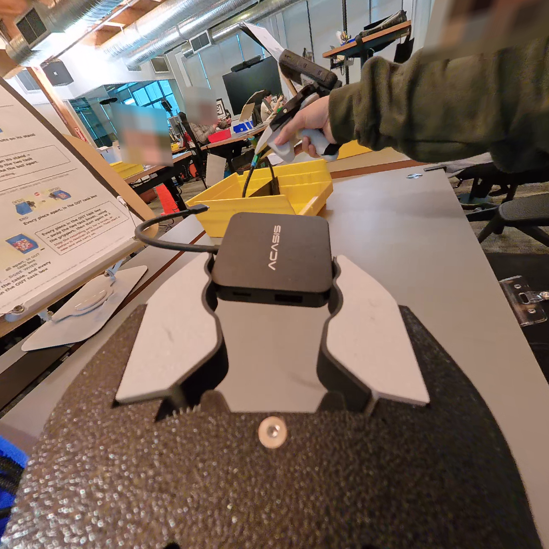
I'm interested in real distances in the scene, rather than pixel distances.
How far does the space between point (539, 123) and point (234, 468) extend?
1.525 feet

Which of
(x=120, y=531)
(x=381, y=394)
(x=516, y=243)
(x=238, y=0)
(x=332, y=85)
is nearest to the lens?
(x=120, y=531)

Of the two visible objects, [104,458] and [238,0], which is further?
[238,0]

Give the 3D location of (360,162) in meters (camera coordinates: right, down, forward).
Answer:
(0.281, -0.365, 0.750)

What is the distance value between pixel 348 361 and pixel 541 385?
23.8cm

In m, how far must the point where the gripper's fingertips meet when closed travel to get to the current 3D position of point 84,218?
0.424

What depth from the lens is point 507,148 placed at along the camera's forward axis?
321mm

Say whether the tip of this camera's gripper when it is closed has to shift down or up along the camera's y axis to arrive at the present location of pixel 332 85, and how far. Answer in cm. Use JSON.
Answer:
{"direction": "up", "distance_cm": 31.5}

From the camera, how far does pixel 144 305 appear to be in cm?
8.8

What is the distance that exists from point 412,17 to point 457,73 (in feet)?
22.749

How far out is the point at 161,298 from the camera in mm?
91

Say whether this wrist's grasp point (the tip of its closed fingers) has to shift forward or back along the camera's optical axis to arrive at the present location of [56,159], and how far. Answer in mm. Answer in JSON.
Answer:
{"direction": "forward", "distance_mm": 257}

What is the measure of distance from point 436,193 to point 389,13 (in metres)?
6.962

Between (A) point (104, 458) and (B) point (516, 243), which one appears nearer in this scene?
(A) point (104, 458)

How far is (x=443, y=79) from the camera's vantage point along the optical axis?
30.0 centimetres

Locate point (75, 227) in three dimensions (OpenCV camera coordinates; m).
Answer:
(-0.333, -0.079, 0.386)

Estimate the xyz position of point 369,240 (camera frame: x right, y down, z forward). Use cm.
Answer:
(17.0, -6.1, 41.4)

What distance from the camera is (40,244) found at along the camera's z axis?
35.2cm

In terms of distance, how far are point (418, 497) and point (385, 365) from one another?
3.0 cm

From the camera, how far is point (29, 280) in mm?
329

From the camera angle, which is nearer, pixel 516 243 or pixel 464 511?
pixel 464 511

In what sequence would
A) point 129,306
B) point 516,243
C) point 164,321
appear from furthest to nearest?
point 516,243
point 129,306
point 164,321

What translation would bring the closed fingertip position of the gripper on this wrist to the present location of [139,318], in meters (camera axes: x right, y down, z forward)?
(-0.047, 0.026, -0.061)

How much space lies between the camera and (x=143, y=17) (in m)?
4.766

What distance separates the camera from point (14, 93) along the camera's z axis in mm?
394

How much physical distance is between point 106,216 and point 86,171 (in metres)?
0.093

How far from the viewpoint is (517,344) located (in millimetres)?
216
